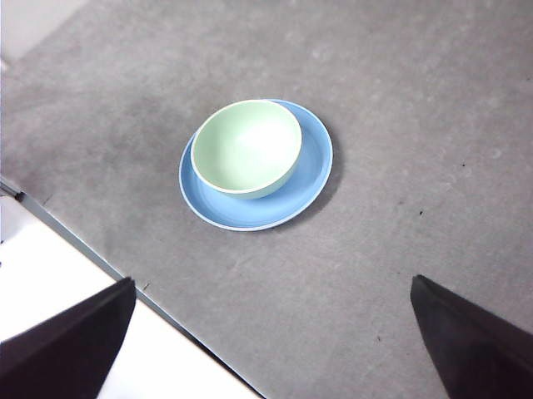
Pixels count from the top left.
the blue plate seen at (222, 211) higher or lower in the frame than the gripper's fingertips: Higher.
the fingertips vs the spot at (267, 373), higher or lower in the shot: Higher.
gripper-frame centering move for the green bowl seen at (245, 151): 3.7 cm to the left / 5.0 cm down.
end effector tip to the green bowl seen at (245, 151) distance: 38.7 cm.
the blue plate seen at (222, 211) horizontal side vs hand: Left.
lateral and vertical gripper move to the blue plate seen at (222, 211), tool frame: 6.3 cm to the left / 11.4 cm down.
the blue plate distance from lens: 47.0 cm.
